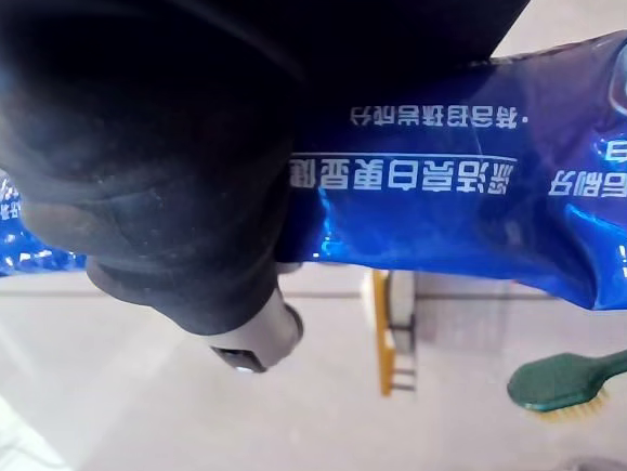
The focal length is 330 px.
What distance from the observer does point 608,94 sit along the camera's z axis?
75mm

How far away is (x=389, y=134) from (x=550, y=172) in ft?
0.13

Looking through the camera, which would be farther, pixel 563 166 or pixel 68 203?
pixel 563 166

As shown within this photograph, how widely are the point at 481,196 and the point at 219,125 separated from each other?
6.3 cm

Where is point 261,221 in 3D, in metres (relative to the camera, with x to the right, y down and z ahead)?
(-0.011, -0.003, 0.070)

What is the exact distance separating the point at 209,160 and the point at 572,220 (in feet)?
0.28

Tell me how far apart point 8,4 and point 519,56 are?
0.332ft

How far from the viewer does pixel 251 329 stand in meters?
0.09

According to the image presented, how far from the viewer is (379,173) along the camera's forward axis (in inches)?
3.22

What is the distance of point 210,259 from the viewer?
6.5 cm

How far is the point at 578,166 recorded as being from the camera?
0.08 meters

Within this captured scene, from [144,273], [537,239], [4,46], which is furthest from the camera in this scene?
[537,239]

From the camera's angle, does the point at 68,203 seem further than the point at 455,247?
No

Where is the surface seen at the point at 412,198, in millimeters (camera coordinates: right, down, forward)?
(24, -9, 82)

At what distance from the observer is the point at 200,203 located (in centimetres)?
5.6

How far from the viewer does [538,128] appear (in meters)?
0.08

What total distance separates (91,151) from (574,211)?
10.1cm

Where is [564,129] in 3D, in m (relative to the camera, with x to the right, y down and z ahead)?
(0.059, -0.025, 0.079)

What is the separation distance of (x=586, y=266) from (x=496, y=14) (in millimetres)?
68

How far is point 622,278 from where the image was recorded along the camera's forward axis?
0.09m

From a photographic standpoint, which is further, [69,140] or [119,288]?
[119,288]

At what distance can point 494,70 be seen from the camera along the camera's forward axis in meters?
0.08

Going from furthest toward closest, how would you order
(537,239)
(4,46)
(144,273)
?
(537,239)
(144,273)
(4,46)
